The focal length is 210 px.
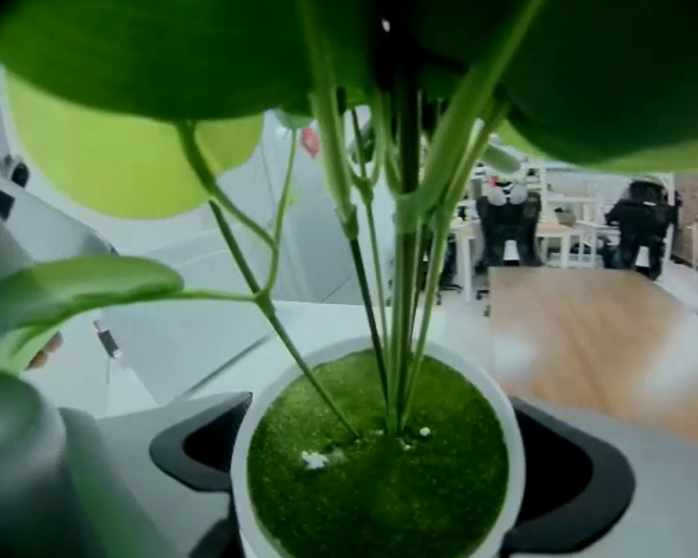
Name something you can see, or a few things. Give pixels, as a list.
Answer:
- white pot [380,481]

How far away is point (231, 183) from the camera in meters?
0.74

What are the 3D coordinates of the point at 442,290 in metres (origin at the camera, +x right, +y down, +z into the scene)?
(1.085, 0.129, 2.255)

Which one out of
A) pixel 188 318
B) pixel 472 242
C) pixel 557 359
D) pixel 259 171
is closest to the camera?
pixel 557 359

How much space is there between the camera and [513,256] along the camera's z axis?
4.362 feet

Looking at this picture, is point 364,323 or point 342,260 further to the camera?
point 342,260

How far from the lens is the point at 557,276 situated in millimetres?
450

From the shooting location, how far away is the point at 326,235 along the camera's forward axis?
953 millimetres

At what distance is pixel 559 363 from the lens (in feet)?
0.65

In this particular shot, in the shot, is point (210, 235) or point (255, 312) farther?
point (255, 312)

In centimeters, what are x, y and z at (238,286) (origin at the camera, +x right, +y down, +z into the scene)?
(-21.9, 1.3, 39.7)

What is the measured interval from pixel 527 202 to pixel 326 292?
1470mm

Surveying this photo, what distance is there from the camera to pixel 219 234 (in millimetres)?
369

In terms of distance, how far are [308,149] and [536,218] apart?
157.5 cm

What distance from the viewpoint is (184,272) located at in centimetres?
31.5

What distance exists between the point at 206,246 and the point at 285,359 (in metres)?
0.25

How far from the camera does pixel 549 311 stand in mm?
318

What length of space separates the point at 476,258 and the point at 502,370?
70.47 inches
